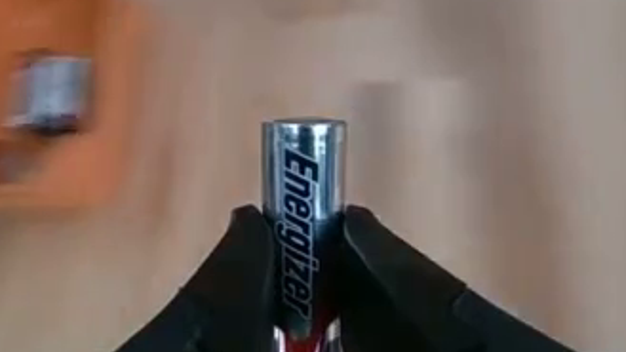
* **camera range to the surface at (x=427, y=244):** 26.9 cm.
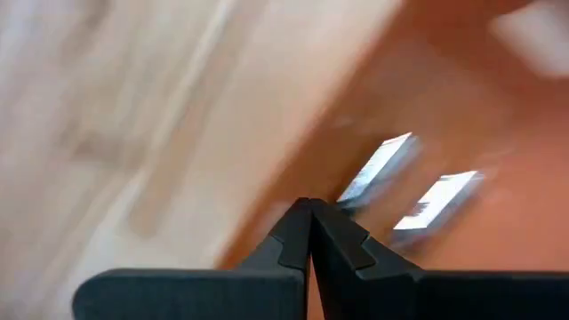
* **camera range to the surface at (x=471, y=68):** 15.2 cm.
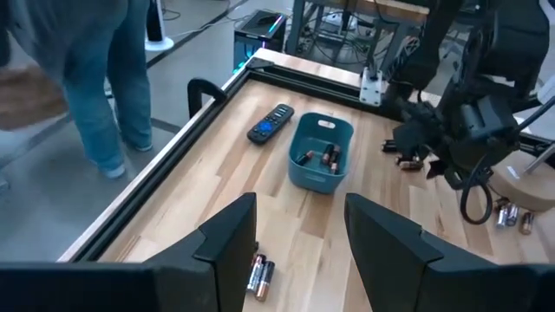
* **camera range to the surface at (x=381, y=32):** 290.5 cm.
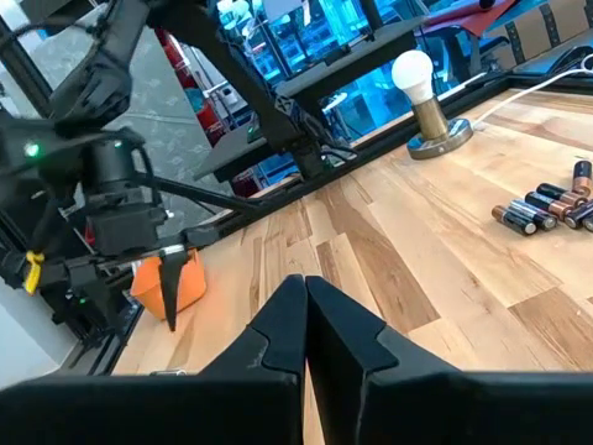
* **camera range to the surface at (x=255, y=140):** 123.2 cm.
